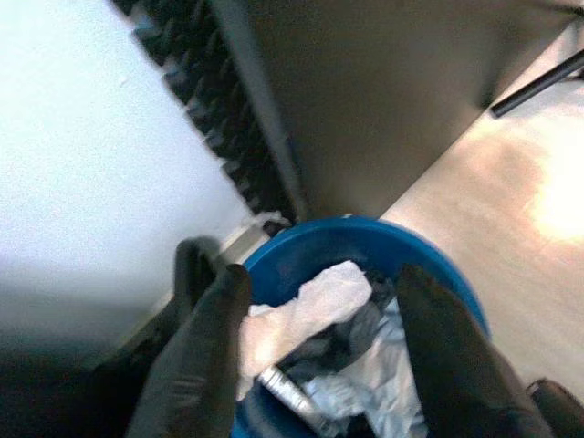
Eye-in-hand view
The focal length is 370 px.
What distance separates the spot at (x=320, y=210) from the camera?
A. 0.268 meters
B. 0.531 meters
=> B.
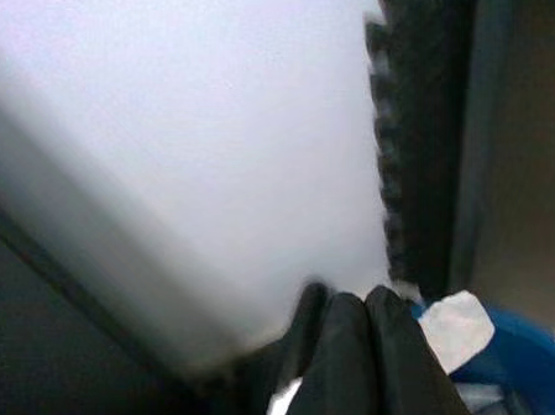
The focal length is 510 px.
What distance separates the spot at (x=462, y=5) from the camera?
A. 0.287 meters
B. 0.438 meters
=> B.
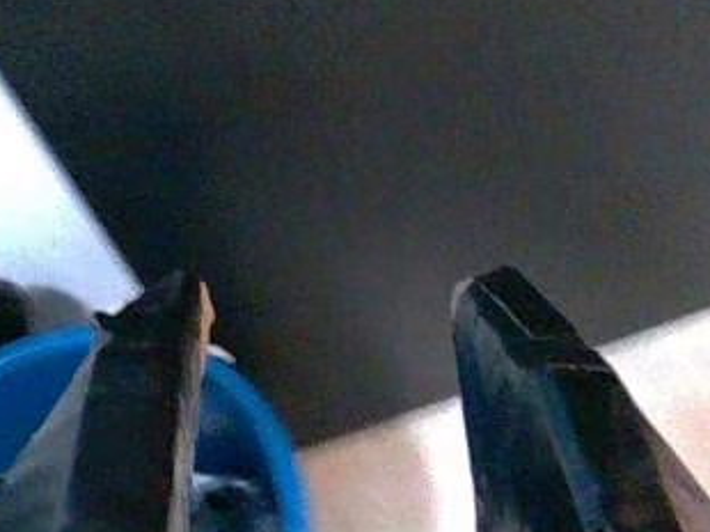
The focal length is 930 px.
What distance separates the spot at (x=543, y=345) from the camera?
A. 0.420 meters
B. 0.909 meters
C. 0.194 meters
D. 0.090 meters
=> D.
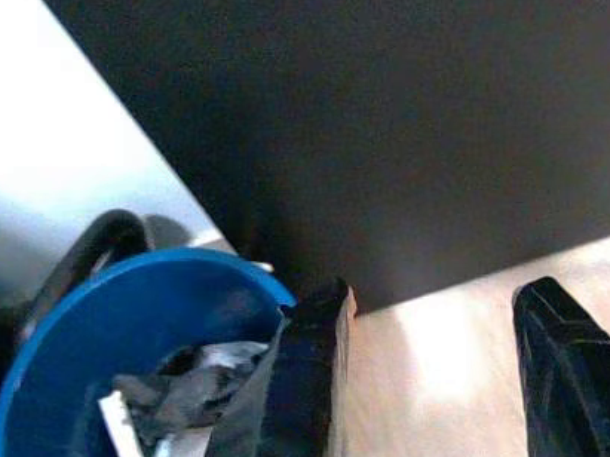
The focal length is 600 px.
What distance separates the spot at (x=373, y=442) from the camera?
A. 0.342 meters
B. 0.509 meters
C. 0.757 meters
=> C.
